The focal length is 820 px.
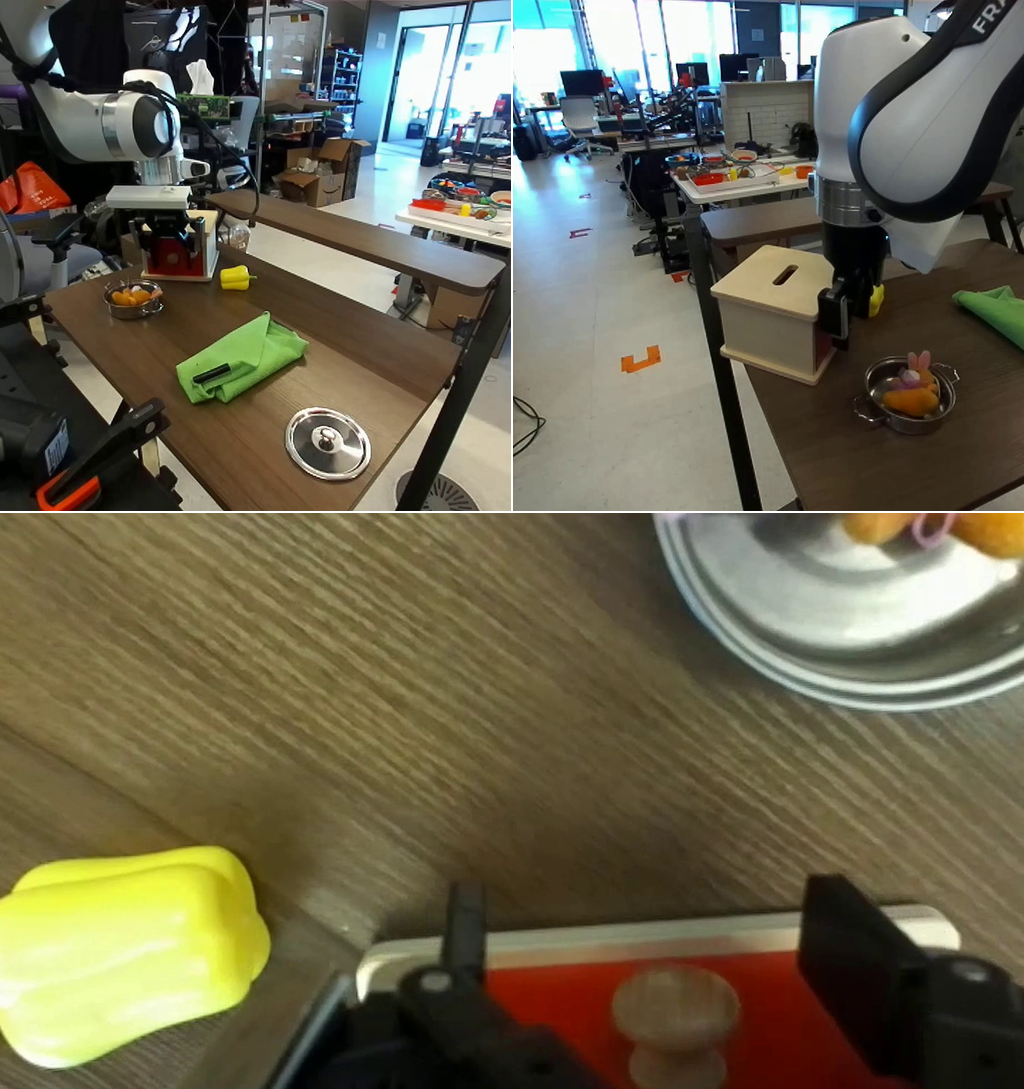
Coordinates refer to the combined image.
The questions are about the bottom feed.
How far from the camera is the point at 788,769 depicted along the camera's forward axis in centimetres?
20.0

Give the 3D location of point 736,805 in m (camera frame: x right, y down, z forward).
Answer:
(0.056, 0.001, 0.204)

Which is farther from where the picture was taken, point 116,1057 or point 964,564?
point 116,1057

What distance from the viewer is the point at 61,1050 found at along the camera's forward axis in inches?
7.51

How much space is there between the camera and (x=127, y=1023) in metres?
0.191

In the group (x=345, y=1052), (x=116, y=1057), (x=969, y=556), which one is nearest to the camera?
(x=345, y=1052)

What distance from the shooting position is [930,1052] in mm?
95

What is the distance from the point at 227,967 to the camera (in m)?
0.192

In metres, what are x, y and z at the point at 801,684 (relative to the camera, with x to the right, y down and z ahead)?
(0.064, -0.026, 0.180)

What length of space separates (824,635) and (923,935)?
0.079 metres

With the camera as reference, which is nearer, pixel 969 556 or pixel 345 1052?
pixel 345 1052

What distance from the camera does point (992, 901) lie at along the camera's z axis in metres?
0.205

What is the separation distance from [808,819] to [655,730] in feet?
0.148

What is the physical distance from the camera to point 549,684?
0.655 ft

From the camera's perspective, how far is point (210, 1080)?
9.7 cm

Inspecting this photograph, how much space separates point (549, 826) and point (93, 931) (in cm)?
11.0

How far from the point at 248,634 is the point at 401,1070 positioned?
0.422ft
